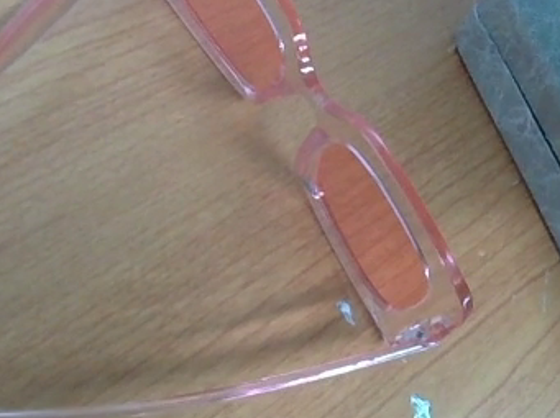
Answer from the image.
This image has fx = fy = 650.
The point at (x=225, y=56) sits 8.1 in from the camera.
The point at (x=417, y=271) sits 6.5 in from the camera.
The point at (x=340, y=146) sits 6.9 in from the camera.
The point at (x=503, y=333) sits 8.1 in from the camera.
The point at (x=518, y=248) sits 8.6 in from the camera.
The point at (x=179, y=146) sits 7.8 in from the camera.
